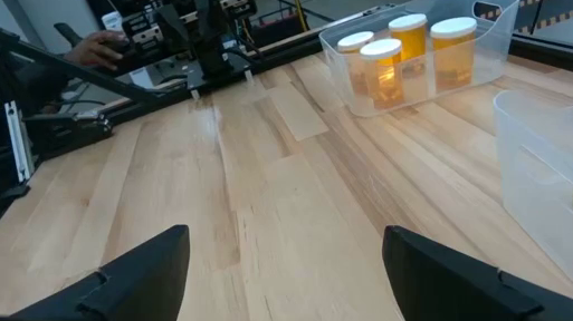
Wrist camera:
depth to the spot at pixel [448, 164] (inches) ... 13.1
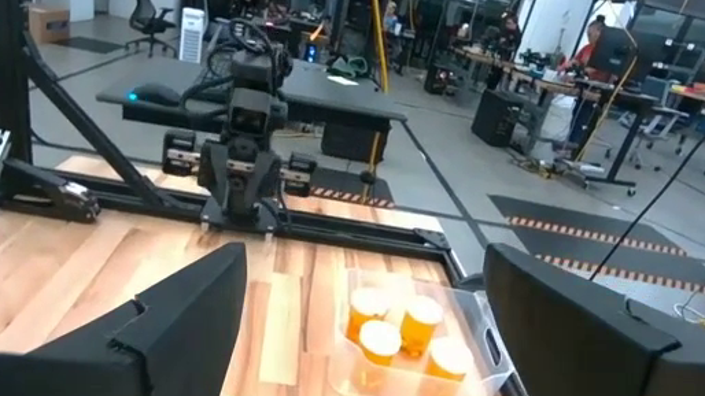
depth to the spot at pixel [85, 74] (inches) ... 164.1
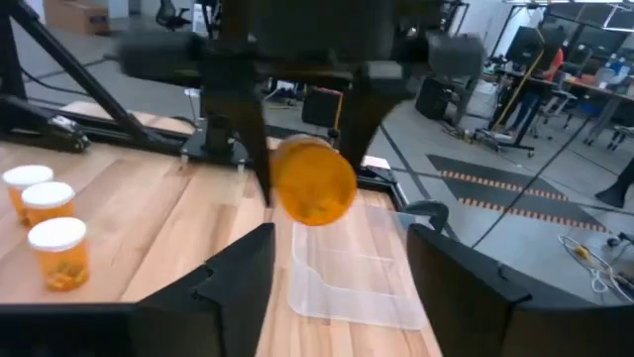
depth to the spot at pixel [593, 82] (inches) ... 176.8
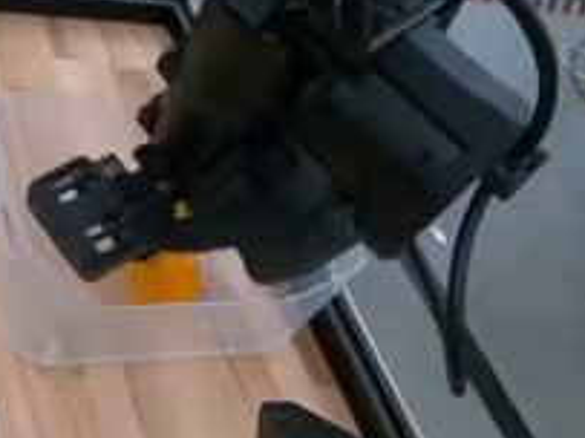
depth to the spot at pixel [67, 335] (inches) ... 18.9
